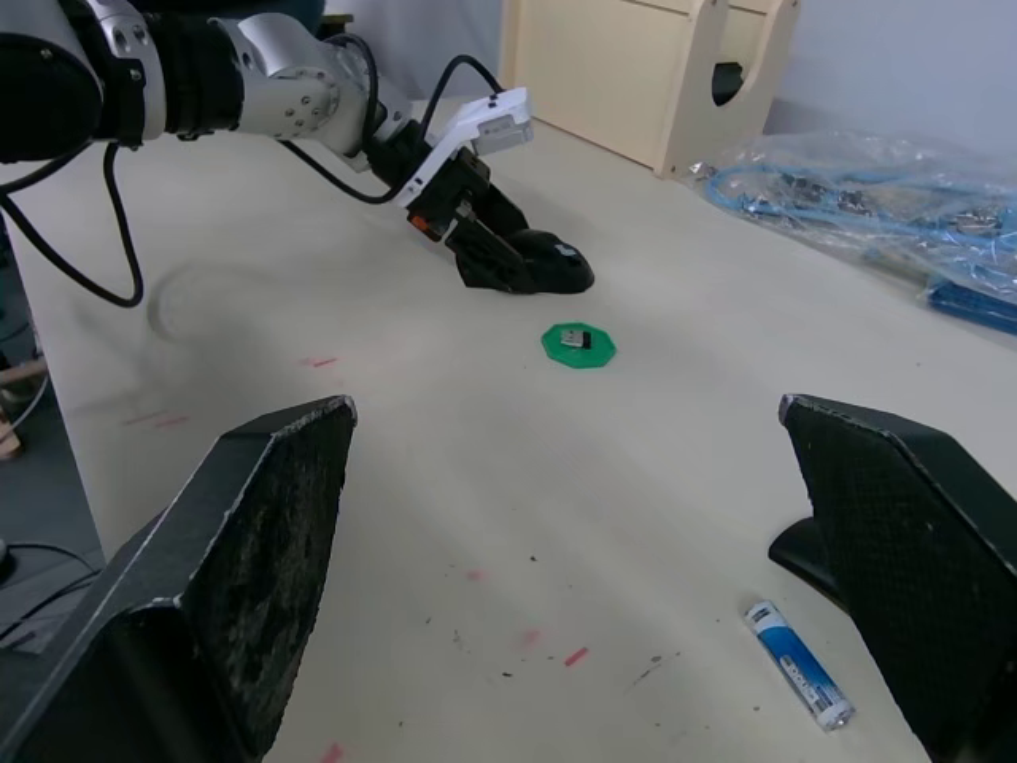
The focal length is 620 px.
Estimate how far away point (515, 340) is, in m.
0.41
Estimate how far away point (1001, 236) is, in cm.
50.7
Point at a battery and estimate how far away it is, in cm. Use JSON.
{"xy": [803, 671], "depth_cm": 23.3}
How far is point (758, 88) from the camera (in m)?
0.68
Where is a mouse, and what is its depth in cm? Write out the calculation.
Position in the image: (560, 269)
Endpoints: (532, 230), (574, 293)
Size in pixels = √((574 - 532)² + (293 - 230)²) = 76 px
Actual size ≈ 5.7 cm
Depth = focal length · actual size / size in pixels = 620 · 5.7 / 76 = 46.5 cm
